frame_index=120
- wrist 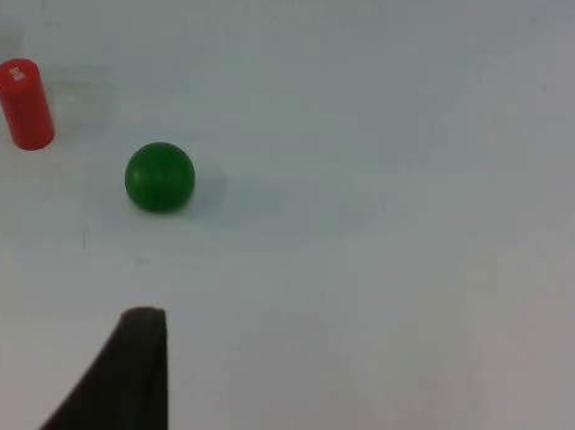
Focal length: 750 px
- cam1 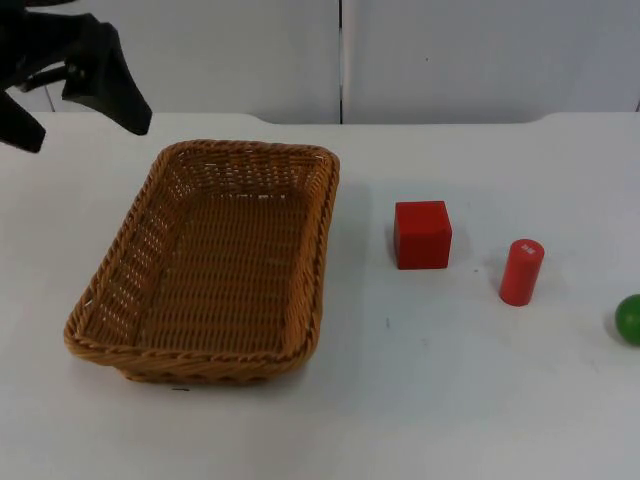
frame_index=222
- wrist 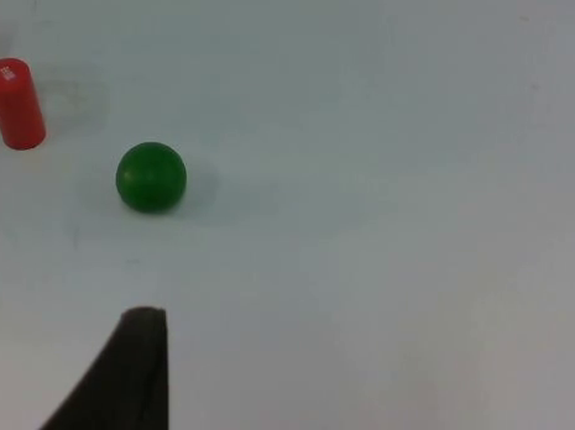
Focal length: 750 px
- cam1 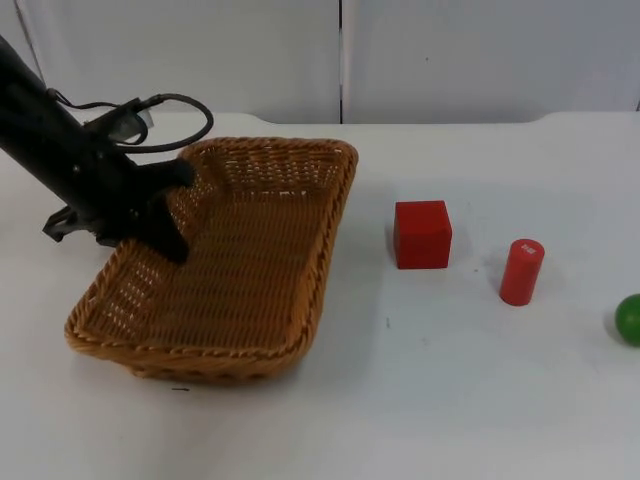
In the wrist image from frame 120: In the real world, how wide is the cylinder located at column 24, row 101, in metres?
0.029 m
